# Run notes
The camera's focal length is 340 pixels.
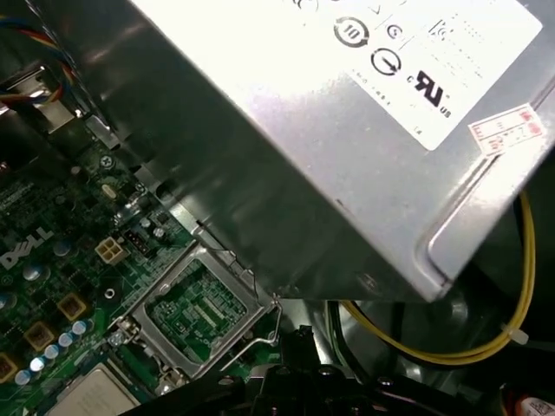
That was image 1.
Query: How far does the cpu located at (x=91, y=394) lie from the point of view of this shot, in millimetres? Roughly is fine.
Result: It's roughly 154 mm from the lens.
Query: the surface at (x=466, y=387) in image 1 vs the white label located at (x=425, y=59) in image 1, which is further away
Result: The more distant is the surface at (x=466, y=387) in image 1.
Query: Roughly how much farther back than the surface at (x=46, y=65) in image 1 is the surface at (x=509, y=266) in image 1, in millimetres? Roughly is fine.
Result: 31 mm, approximately.
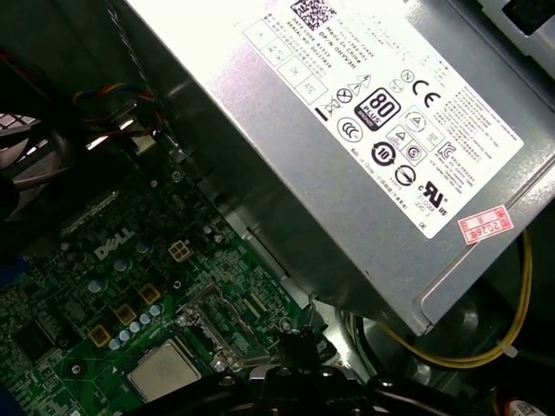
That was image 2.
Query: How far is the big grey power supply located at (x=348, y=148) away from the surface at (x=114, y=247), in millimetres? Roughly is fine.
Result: Looks like 179 mm.
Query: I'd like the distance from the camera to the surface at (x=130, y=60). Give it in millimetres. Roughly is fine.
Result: Roughly 147 mm from the viewpoint.
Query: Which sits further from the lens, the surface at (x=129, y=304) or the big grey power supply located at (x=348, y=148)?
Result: The more distant is the surface at (x=129, y=304).
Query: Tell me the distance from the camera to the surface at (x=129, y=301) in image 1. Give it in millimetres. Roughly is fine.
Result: Close to 174 mm.
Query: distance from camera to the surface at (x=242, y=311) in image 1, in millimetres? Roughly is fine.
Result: Its depth is about 183 mm.
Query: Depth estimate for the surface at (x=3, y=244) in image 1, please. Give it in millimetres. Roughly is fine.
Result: The surface at (x=3, y=244) in image 1 sits about 170 mm away.
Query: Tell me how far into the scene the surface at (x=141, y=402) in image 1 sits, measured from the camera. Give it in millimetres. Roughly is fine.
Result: It's roughly 159 mm from the lens.
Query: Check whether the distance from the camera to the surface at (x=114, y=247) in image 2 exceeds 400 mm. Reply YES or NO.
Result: NO
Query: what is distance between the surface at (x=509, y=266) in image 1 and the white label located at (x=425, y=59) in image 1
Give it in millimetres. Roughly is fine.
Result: That's roughly 166 mm.
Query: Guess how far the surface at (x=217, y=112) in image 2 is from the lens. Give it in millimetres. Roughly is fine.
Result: About 95 mm from the camera.
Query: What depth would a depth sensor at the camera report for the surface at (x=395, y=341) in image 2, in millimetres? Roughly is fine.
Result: I'd estimate 234 mm.
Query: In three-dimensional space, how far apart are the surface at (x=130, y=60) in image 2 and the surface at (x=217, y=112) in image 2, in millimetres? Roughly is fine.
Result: 79 mm
